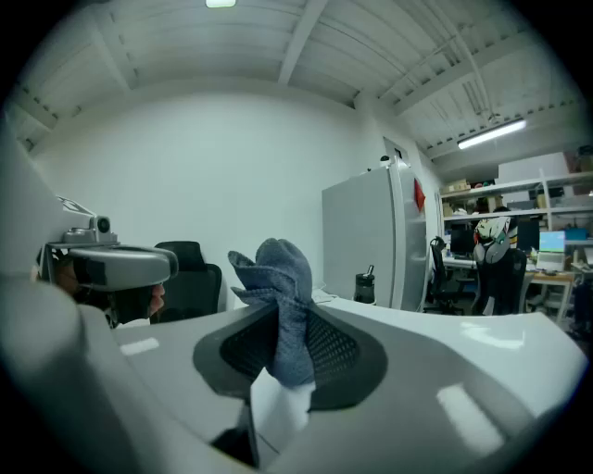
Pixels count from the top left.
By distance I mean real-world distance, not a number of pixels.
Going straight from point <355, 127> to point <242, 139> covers 123cm.
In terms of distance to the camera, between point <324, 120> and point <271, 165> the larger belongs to point <324, 120>.
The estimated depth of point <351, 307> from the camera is 25cm.
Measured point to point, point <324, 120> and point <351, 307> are 156cm apart.
